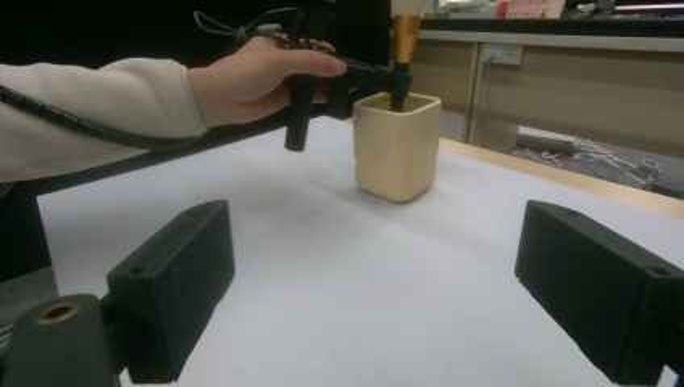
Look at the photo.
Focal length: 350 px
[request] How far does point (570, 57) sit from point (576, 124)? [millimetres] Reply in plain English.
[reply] The real-world distance between point (576, 124) and point (570, 57) is approximately 282 millimetres.
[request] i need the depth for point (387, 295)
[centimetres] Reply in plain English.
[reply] The distance from the camera to point (387, 295) is 28.9 centimetres.
